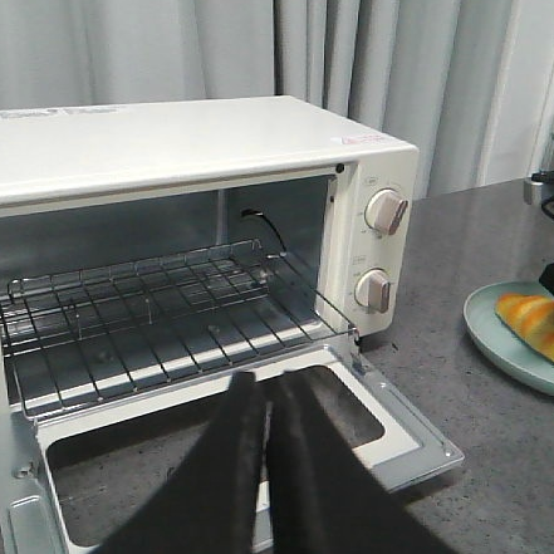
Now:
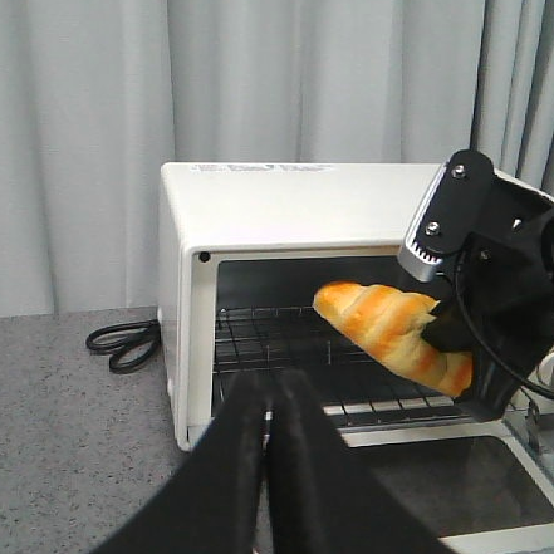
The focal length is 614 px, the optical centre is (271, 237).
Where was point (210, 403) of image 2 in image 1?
[5, 391]
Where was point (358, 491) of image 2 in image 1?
on the gripper
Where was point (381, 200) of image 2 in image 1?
[180, 137]
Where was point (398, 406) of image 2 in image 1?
[221, 353]
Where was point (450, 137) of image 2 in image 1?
[254, 71]
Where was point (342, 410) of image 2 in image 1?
[160, 369]
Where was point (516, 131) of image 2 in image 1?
[318, 64]
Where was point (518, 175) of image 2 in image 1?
[324, 109]
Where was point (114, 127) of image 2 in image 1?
out of view
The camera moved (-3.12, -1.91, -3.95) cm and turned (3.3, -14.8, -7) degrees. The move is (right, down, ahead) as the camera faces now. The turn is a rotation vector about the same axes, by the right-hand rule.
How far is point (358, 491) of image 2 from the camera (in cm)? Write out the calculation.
Match in image 1: it moves with the camera, so can't triangulate
Depth ≈ 7.1 cm
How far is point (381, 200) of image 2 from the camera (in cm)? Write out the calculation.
Match in image 1: (180, 137)
Lens distortion: small
Corrected for the turn = (180, 137) rotated by (-3.3, 14.8, 7) degrees = (350, 173)
Disparity in x = 350 − 381 = -31 px
Pixels from centre = 350 − 271 = 79 px
Depth = (focal length × move right − pixels from centre × move ahead) ÷ disparity = (614 × (-3.12) − 79 × (-3.95)) ÷ (-31) = (-1915.68 − (-312.05)) ÷ (-31) = -1603.63 ÷ (-31) = 51.7 cm
